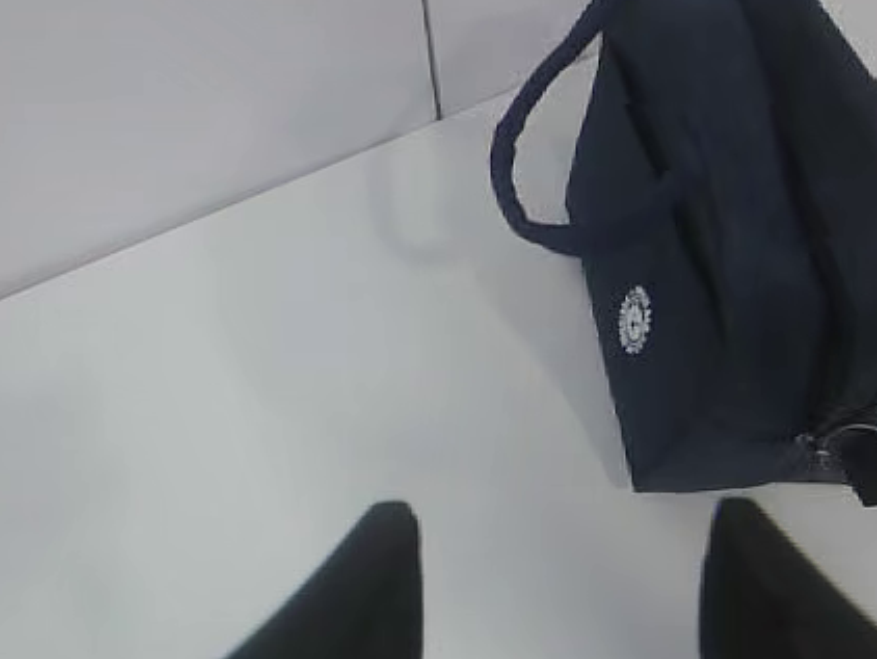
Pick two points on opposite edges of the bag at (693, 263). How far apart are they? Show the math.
Physical span ≈ 19.8 cm
Edges: (611, 387), (843, 39)
Span in the image = √((843 - 611)² + (387 - 39)²) = 418 px
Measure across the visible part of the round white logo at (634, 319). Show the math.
Physical span ≈ 3.2 cm
Edges: (634, 287), (634, 354)
Span in the image = 354 - 287 = 67 px
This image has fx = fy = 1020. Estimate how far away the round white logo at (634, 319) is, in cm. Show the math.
Distance from the camera = focal length · physical span / span in the image = 1020 · 3.2 / 67 = 48.7 cm
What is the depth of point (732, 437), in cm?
43.8
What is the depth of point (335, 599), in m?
0.093
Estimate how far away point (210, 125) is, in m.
0.569
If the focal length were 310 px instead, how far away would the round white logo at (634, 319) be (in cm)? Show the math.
Distance from the camera = focal length · physical span / span in the image = 310 · 3.2 / 67 = 14.8 cm
